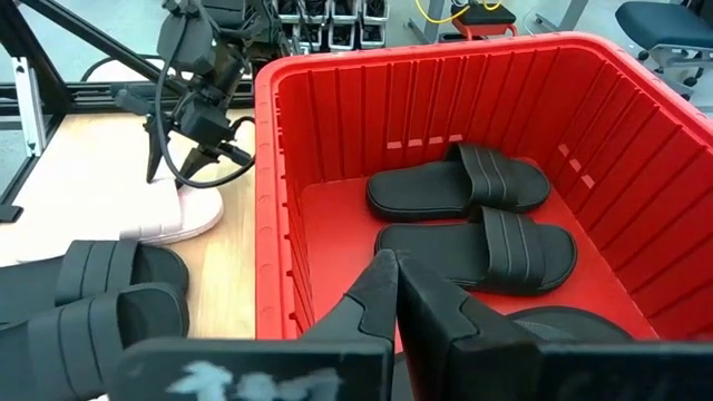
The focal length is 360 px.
Measuring in pixels up from the bottom edge of the photo, is the black flip-flop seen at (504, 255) at a lesser height than the black slide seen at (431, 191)?

yes

Suppose two copies of the black flip-flop slid sideways at the same speed in opposite directions. Which way, right or left, is the one that exits the photo first going?

right

If you covered the left half of this photo with your hand, would most of the black flip-flop still be visible?

yes

If the bin seen at (550, 98) were nudged away from the picture's centre line, which way would it travel, left or right?

right

If you read the image row by row starting at the top edge, which of the black slide or the black flip-flop comes up first?

the black slide

